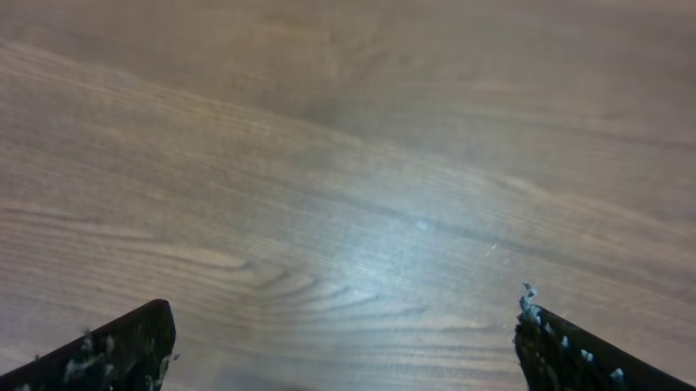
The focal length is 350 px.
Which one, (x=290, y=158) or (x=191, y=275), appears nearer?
(x=191, y=275)

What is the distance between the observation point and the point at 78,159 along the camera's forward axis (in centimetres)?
36.5

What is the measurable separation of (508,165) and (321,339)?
280 mm

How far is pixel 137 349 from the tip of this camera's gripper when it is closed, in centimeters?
5.0

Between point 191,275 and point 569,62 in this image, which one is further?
point 569,62

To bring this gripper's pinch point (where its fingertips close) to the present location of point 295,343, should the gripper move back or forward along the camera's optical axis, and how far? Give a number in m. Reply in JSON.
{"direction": "forward", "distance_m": 0.240}

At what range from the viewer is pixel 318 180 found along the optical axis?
381 mm

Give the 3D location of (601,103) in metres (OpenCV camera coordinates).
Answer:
(0.317, -0.116, 0.439)

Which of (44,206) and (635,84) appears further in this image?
(635,84)

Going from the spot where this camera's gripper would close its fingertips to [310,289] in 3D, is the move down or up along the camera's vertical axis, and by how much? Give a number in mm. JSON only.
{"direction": "down", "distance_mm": 59}

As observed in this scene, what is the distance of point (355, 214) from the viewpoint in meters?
0.374

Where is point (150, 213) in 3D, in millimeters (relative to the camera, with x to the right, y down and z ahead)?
(-201, 18, 356)

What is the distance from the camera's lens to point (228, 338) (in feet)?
1.089

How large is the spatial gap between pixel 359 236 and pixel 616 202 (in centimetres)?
30.1

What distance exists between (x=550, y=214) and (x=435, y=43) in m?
0.247

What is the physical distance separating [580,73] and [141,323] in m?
0.537

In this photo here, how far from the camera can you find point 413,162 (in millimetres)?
396

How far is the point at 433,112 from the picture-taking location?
1.361ft

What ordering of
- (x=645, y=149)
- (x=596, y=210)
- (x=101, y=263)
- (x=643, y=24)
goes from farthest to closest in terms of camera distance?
(x=643, y=24) > (x=645, y=149) > (x=596, y=210) > (x=101, y=263)

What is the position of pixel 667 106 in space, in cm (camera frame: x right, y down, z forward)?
(40.5, -11.4, 44.6)

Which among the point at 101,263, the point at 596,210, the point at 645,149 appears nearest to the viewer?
the point at 101,263

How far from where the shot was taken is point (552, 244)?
38.3 cm

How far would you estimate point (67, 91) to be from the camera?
38.4cm

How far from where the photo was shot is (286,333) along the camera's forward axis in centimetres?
33.7

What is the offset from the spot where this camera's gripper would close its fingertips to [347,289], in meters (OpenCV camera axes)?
(-0.001, 0.060, 0.257)

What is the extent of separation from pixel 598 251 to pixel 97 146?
55.4cm

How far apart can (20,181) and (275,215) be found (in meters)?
0.259
